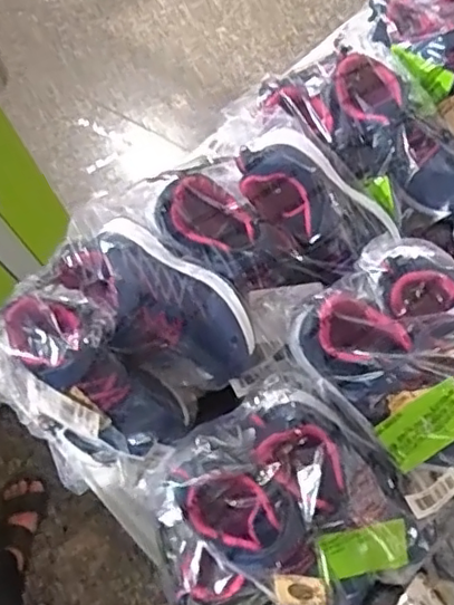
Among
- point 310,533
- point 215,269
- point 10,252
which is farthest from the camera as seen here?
point 10,252

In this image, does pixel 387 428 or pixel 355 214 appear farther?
pixel 355 214

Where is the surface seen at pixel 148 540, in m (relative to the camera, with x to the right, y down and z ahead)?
(-0.081, 0.250, 0.703)

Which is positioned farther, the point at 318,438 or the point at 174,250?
the point at 174,250

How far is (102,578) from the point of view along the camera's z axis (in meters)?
1.310

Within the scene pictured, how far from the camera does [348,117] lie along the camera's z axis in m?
0.628

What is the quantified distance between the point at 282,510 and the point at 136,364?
0.178 metres

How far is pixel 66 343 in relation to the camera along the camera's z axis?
0.573m

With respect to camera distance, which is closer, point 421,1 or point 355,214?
point 355,214

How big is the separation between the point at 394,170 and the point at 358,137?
0.047 meters

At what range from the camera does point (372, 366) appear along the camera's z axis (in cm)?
54.3

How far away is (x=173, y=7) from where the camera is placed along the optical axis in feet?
5.497

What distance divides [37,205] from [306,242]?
22.30 inches

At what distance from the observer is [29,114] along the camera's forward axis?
5.229ft

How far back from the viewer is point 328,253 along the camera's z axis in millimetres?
618

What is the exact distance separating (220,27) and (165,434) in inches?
53.63

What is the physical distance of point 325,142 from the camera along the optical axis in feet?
2.067

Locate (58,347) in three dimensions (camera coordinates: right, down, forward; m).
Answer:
(-0.143, 0.038, 0.574)

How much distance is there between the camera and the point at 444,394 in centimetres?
54.5

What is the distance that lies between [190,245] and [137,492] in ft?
0.731

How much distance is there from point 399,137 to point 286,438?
307mm

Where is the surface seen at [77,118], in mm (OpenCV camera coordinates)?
(-348, -428, 1571)

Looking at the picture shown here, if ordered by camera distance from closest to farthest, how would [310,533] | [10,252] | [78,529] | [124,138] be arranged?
[310,533]
[10,252]
[78,529]
[124,138]
